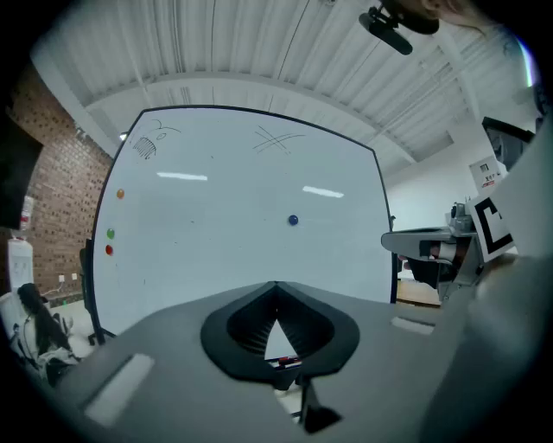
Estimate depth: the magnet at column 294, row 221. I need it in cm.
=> 38 cm
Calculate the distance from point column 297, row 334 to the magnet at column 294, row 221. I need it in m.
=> 0.31 m
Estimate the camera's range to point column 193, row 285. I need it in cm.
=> 28 cm
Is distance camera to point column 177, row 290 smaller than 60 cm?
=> yes
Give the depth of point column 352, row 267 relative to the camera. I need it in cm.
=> 40 cm
